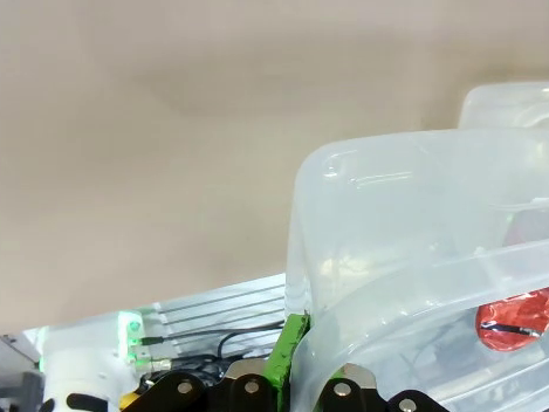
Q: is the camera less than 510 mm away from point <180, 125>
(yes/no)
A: yes
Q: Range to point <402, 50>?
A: 336 mm
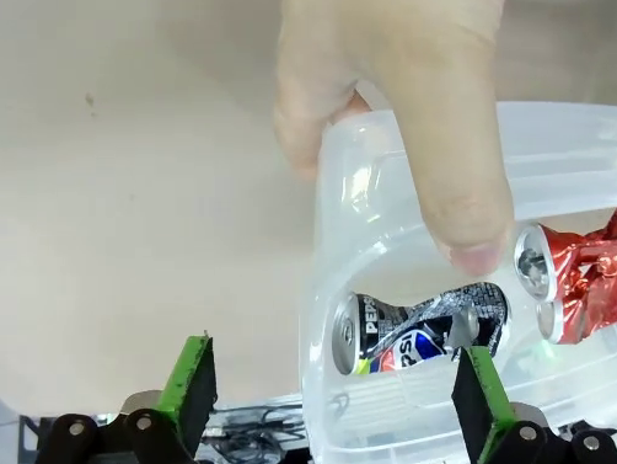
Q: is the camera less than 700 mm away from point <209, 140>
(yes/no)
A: yes
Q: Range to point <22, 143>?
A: 304 mm
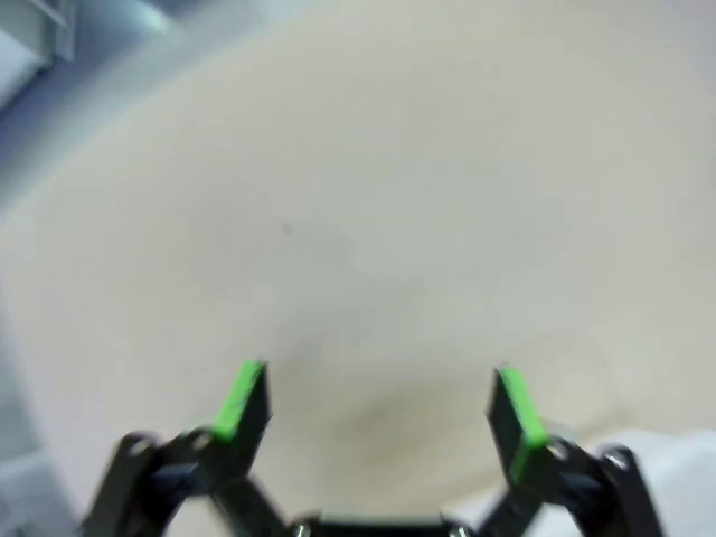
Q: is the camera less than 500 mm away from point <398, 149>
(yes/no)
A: yes
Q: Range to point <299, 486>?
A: 267 mm
